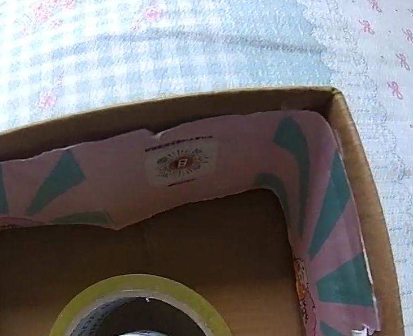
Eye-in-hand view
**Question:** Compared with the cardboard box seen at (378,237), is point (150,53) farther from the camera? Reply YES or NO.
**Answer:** YES

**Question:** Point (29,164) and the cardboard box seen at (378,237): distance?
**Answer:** 124 mm

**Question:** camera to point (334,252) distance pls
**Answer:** 129 mm

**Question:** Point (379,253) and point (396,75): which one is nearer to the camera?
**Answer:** Point (379,253)

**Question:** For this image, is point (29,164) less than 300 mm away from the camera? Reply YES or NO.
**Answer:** YES

